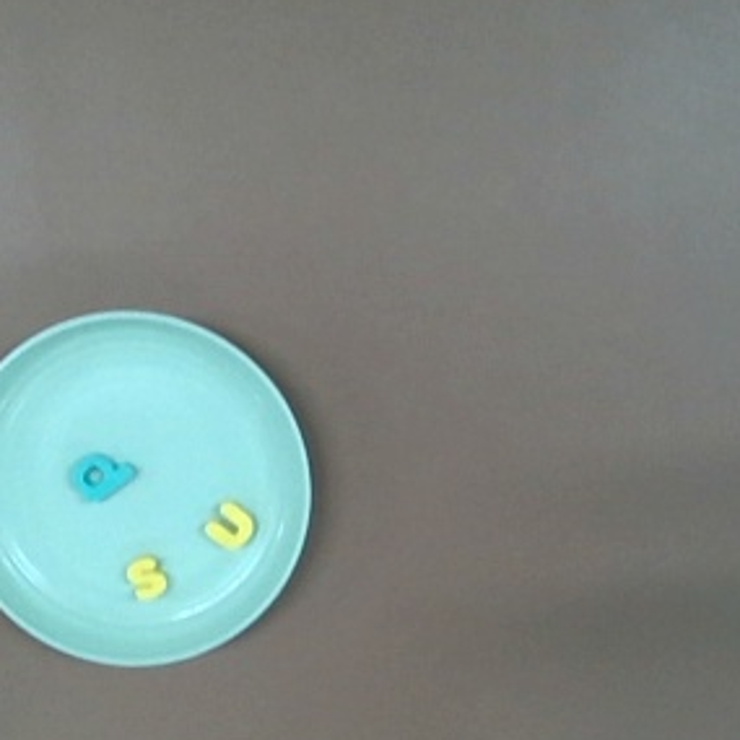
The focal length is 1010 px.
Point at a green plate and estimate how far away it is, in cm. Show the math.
Location: (16, 577)
Opposite edges: (131, 312), (131, 666)
Size in pixels = 666 - 312 = 354 px
Physical size: about 20.1 cm
Distance from the camera = focal length * physical size / size in pixels = 1010 * 20.1 / 354 = 57.3 cm
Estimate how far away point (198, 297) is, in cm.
56.0
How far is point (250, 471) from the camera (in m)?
0.568
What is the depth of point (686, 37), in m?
0.531
